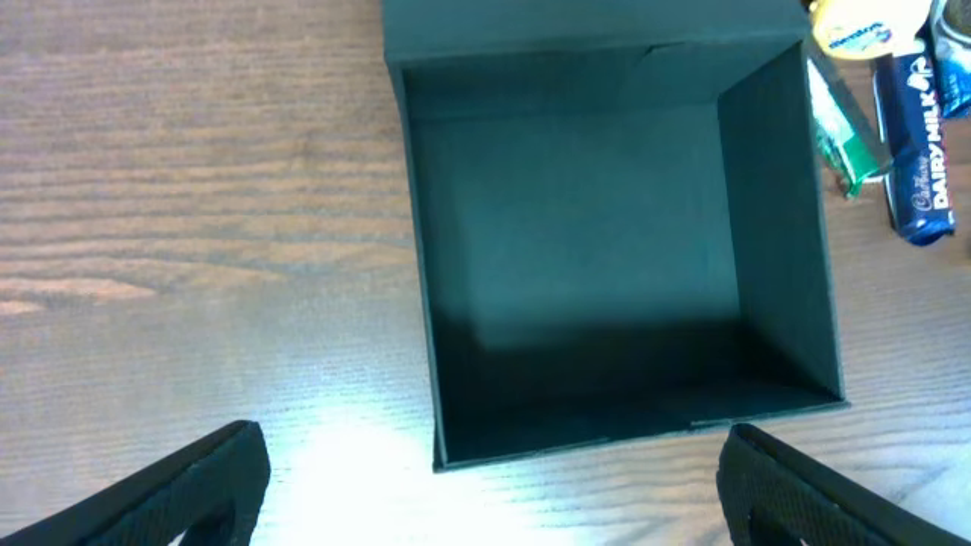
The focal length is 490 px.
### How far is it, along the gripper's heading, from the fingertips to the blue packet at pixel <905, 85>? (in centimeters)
It's 25.7 centimeters.

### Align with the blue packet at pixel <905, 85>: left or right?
Right, that's it.

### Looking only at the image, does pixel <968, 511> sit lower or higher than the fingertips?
In the image, pixel <968, 511> appears lower than the fingertips.

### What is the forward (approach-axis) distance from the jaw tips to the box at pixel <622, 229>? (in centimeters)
Approximately 21.7 centimeters.

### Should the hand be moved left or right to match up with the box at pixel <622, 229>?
It's right for the box at pixel <622, 229>.

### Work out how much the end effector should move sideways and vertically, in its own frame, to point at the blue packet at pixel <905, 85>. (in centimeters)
Move the gripper 26.1 centimeters right and 4.4 centimeters up.

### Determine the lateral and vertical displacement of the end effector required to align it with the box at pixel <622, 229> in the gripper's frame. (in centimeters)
The sideways and vertical offset from the gripper's axis to the box at pixel <622, 229> is 8.4 centimeters right and 3.8 centimeters down.

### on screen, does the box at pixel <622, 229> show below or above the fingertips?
The box at pixel <622, 229> appears above the fingertips in the shot.

